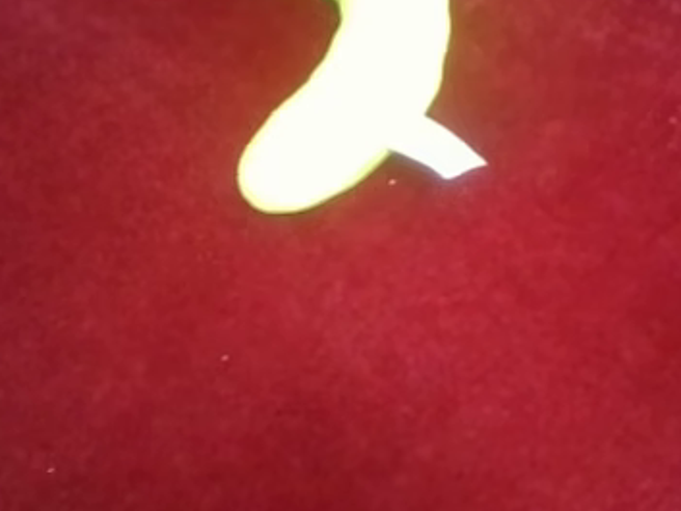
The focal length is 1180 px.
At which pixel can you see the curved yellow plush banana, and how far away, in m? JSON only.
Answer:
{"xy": [357, 47], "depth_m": 0.467}

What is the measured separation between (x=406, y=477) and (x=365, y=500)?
0.052 feet

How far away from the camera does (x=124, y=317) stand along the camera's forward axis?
0.433m

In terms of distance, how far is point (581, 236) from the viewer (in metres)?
0.451

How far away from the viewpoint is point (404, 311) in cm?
43.1

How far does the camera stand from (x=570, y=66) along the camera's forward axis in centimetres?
50.5

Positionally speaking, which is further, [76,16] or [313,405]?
[76,16]

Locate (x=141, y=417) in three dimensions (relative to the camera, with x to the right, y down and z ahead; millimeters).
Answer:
(-69, 56, 408)

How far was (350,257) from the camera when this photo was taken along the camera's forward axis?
0.447 m

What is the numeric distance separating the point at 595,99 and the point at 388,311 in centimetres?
13.7

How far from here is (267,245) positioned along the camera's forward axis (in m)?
0.452

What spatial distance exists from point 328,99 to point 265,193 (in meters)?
0.043

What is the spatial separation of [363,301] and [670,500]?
0.418 feet

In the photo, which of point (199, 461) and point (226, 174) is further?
point (226, 174)

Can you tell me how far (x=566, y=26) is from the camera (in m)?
0.519

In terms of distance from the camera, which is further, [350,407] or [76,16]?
[76,16]

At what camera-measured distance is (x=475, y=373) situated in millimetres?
415

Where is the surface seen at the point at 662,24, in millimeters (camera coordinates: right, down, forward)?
(140, -100, 519)
